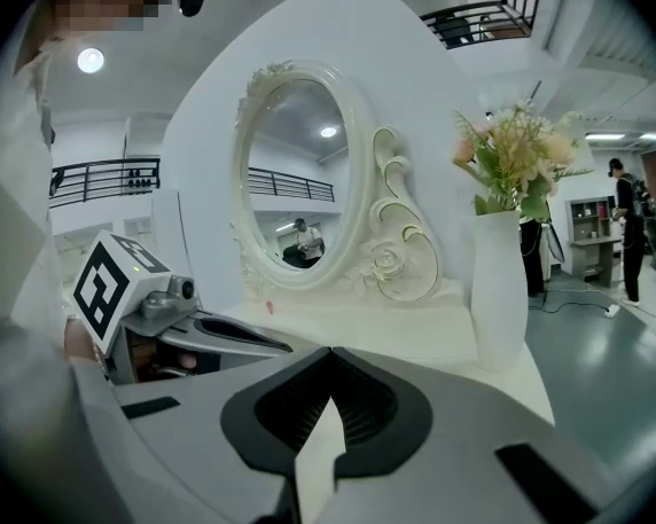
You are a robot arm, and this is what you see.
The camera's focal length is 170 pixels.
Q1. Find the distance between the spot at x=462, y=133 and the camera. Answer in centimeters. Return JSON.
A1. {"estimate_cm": 15}

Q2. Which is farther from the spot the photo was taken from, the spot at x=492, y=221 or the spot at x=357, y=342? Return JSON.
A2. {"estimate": "spot at x=357, y=342"}

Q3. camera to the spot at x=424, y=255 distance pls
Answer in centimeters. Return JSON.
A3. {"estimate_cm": 26}

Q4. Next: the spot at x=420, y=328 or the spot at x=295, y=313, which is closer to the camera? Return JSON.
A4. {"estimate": "spot at x=420, y=328"}

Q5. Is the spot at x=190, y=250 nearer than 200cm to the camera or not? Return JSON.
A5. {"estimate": true}

